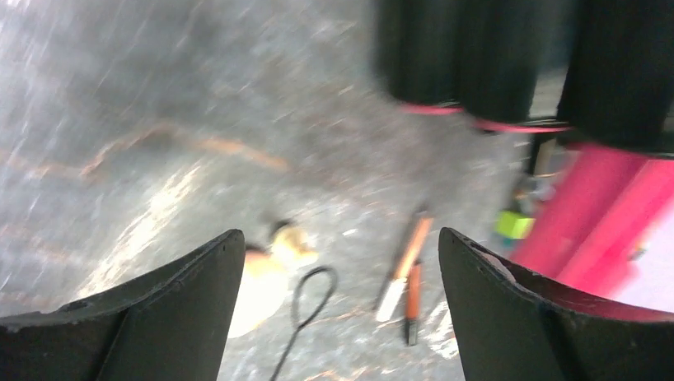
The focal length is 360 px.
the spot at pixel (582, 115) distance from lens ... 5.8 inches
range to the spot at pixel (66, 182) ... 6.6 inches
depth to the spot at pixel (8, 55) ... 5.6 inches
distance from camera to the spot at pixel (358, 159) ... 10.2 inches
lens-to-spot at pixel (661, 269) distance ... 29.2 inches
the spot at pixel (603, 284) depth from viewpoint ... 6.4 inches
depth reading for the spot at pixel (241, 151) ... 8.2 inches
